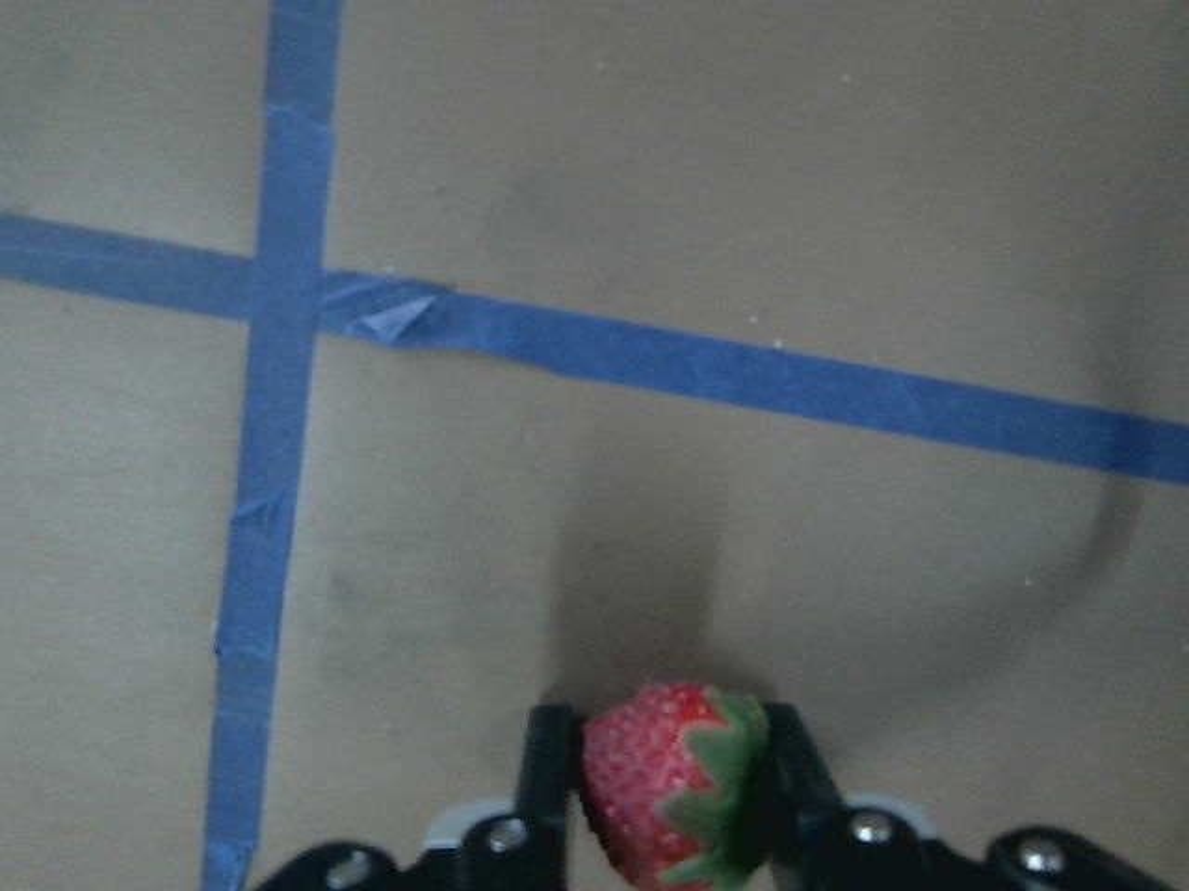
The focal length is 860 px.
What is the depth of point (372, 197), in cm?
12.9
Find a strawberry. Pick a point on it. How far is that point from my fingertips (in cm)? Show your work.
Where the fingertips would meet: at (662, 758), depth ≈ 16.0 cm
Strawberry: at (671, 760), depth ≈ 12.7 cm
Forward = object depth - fingertip depth = 12.7 - 16.0 = -3.3 cm
Right of the fingertips ≈ -0.1 cm
Down from the fingertips ≈ -1.2 cm
Straight-line distance = √(forward² + right² + down²) = √((-3.3)² + (-0.1)² + (-1.2)²) = 3.5 cm
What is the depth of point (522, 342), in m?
0.136
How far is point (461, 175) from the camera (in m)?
0.129
